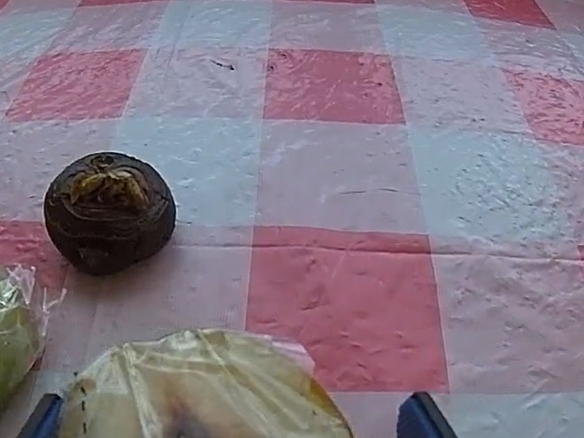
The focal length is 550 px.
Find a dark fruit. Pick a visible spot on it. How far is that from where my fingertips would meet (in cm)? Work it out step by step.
Where the fingertips would meet: at (242, 416), depth ≈ 12.9 cm
Dark fruit: at (110, 212), depth ≈ 15.7 cm
Ahead = object depth - fingertip depth = 15.7 - 12.9 = 2.8 cm
Right of the fingertips ≈ -3.9 cm
Down from the fingertips ≈ -5.2 cm
Total distance = √(ahead² + right² + down²) = √(2.8² + (-3.9)² + (-5.2)²) = 7.1 cm
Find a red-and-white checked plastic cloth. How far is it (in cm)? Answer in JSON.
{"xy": [528, 104], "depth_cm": 21.5}
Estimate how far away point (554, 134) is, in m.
0.203
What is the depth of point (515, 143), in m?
0.199
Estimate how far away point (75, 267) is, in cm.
16.4
